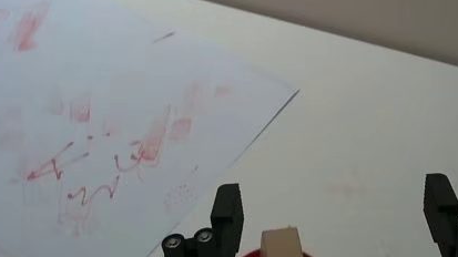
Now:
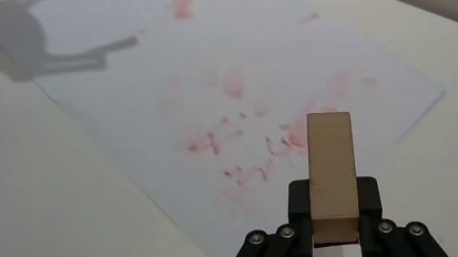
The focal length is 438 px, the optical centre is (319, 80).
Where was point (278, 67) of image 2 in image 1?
[130, 86]
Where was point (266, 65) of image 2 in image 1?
[117, 86]
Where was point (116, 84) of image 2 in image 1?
out of view
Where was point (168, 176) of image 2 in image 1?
[0, 208]
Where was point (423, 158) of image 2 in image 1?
[274, 155]
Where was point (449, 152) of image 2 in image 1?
[300, 146]
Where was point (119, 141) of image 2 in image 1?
out of view
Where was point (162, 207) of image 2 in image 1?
out of view
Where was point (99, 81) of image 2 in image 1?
out of view
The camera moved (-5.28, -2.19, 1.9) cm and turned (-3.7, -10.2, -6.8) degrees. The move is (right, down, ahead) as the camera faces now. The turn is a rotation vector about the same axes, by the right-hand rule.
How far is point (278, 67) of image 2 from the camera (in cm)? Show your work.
Same point in image 1: (130, 86)
Lens distortion: small
With the camera's turn undone = (130, 86) rotated by (3.7, 10.2, 6.8) degrees = (218, 41)
Parallax in x = 218 - 278 = -60 px
Pixels from centre = 218 - 319 = -101 px
Depth = (focal length · move right - pixels from centre · move ahead) / parallax = (438 · (-5.28) - (-101) · 1.9) / (-60) = (-2312.64 - (-191.9)) / (-60) = -2120.74 / (-60) = 35.3 cm
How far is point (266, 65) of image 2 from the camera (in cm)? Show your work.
Same point in image 1: (117, 86)
Lens distortion: small
With the camera's turn undone = (117, 86) rotated by (3.7, 10.2, 6.8) degrees = (207, 40)
Parallax in x = 207 - 266 = -59 px
Pixels from centre = 207 - 319 = -112 px
Depth = (focal length · move right - pixels from centre · move ahead) / parallax = (438 · (-5.28) - (-112) · 1.9) / (-59) = (-2312.64 - (-212.8)) / (-59) = -2099.84 / (-59) = 35.6 cm
